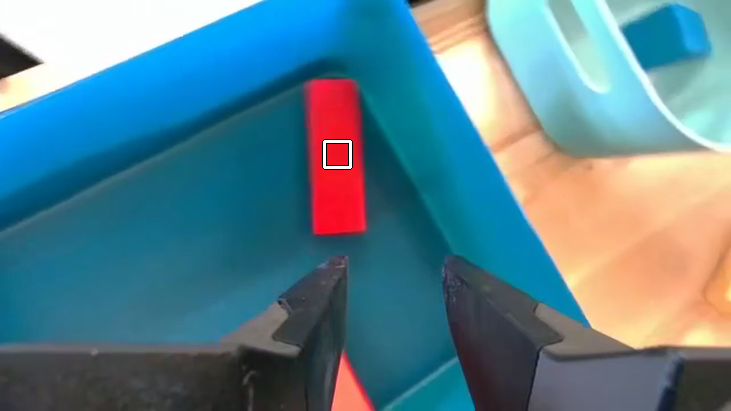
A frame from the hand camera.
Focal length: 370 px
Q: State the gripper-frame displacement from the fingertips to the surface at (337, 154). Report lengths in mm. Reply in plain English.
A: The hand-frame displacement from the fingertips to the surface at (337, 154) is 25 millimeters to the left, 19 millimeters up and 80 millimeters forward.
